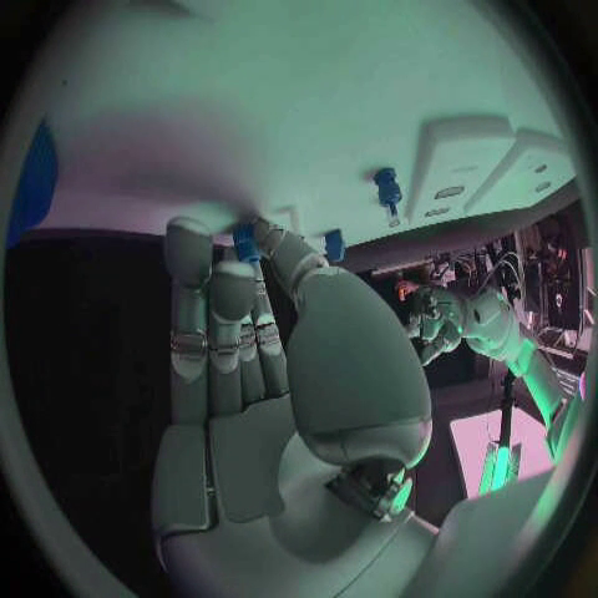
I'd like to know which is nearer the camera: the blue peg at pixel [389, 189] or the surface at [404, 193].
That would be the blue peg at pixel [389, 189].
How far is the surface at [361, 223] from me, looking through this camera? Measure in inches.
6.2 in, roughly.
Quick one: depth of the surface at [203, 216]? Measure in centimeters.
Looks like 9.4 cm.
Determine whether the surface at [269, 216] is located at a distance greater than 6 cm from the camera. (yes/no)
Yes.
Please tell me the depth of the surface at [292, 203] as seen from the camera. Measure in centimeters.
About 10.6 cm from the camera.
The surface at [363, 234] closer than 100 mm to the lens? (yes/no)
No.
